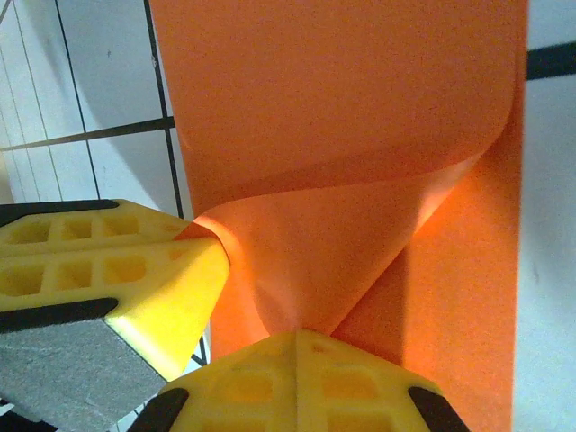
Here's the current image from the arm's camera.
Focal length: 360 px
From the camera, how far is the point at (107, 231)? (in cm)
Around 10.7 centimetres.
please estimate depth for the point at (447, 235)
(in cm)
Around 6.1 centimetres.
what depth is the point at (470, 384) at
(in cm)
Around 6.5 centimetres.
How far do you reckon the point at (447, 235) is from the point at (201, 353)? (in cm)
Around 12.2 centimetres.
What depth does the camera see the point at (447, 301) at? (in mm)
Around 64 millimetres.
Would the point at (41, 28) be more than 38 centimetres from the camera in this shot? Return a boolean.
False
